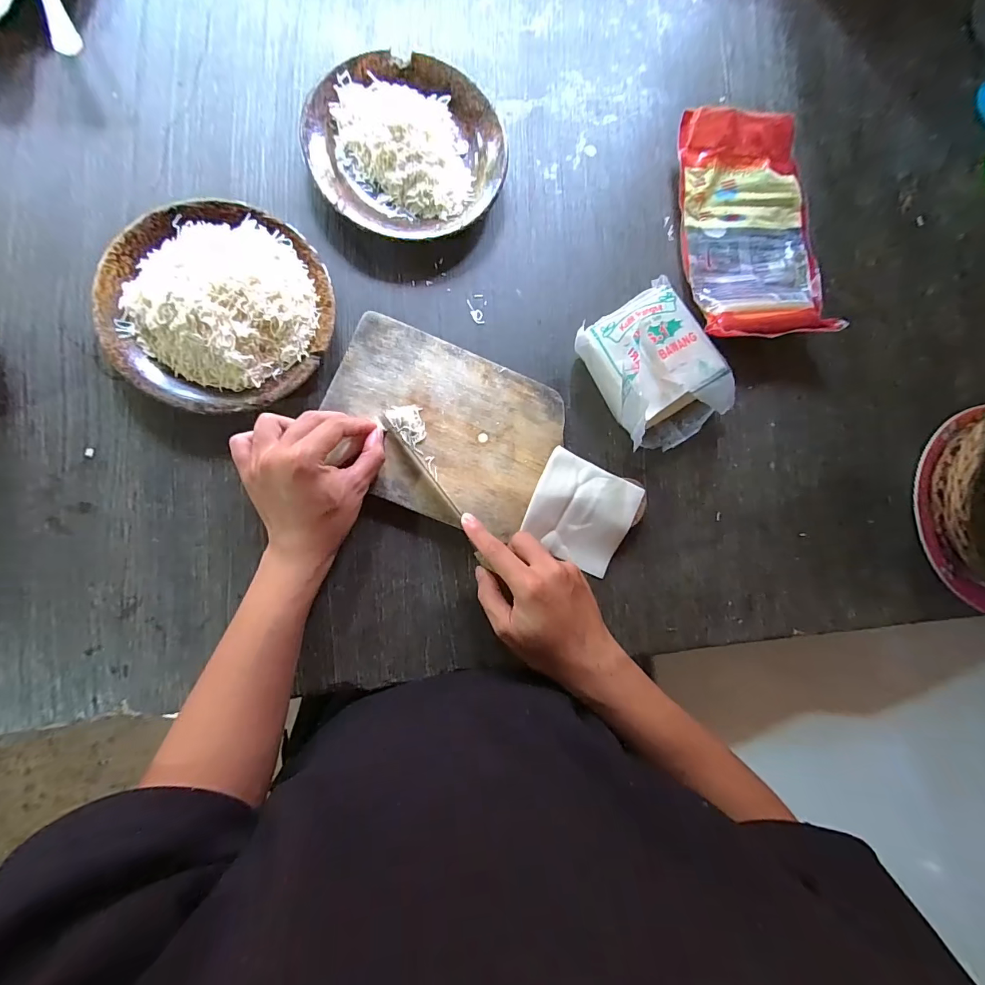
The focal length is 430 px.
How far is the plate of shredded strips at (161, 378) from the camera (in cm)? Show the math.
Edge pixels: (92, 307), (335, 307)
Physical size ~ 21.0 cm
Size in pixels = 335 - 92 = 243 px
Depth = focal length * physical size / size in pixels = 430 * 21.0 / 243 = 37.2 cm
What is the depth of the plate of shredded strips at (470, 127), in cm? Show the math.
Edge pixels: (300, 143), (506, 143)
Physical size ~ 19.8 cm
Size in pixels = 506 - 300 = 206 px
Depth = focal length * physical size / size in pixels = 430 * 19.8 / 206 = 41.3 cm
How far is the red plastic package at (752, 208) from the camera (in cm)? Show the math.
Edge pixels: (715, 107), (775, 336)
Physical size ~ 25.4 cm
Size in pixels = sqrt((775 - 715)**2 + (336 - 107)**2) = 237 px
Depth = focal length * physical size / size in pixels = 430 * 25.4 / 237 = 46.1 cm
